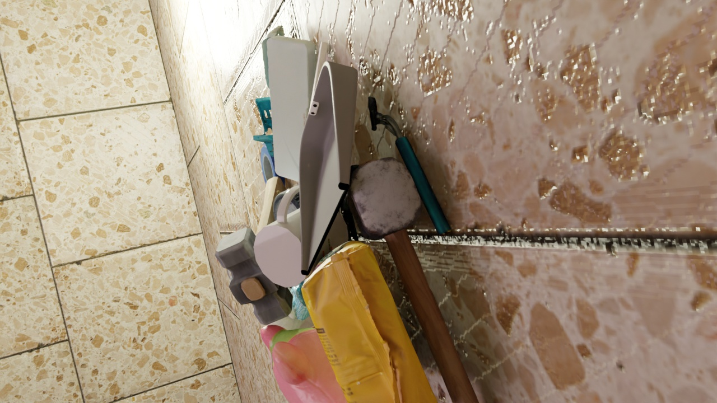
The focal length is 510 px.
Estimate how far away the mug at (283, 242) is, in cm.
60.5
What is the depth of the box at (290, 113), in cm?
71.7
